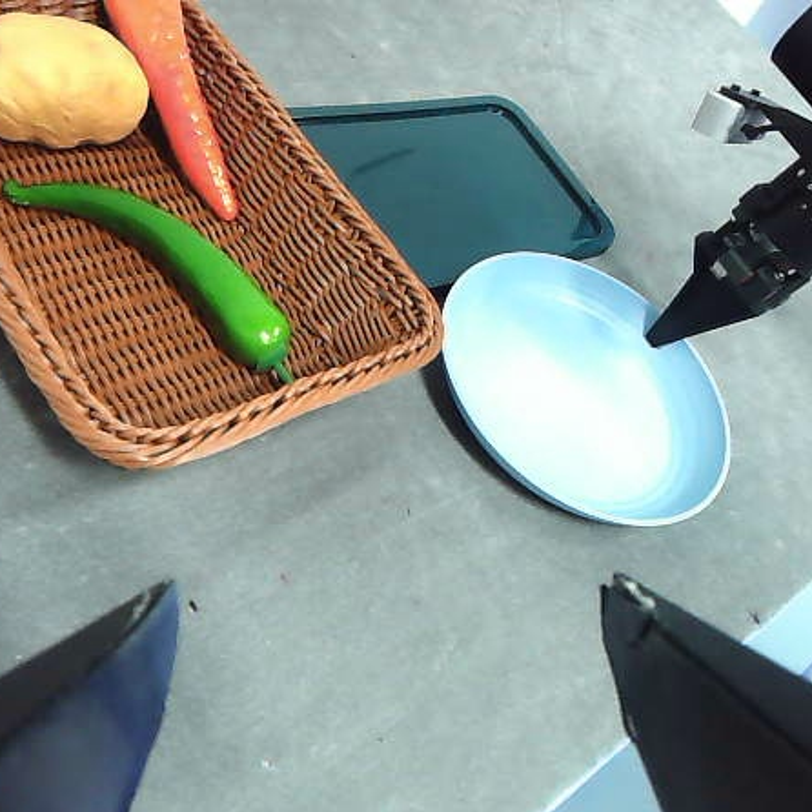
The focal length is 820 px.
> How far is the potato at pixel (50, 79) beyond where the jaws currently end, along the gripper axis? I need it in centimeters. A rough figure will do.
33 cm.
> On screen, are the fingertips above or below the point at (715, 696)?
Above.
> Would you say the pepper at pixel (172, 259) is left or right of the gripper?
Left.
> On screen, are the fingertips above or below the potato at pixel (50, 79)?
Below.
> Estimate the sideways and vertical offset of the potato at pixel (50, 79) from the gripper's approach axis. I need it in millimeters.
Left by 168 mm / up by 94 mm.
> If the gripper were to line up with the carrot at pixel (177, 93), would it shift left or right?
Left.
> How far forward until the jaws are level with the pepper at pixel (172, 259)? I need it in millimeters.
299 mm.
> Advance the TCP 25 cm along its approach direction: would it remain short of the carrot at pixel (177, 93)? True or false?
True.
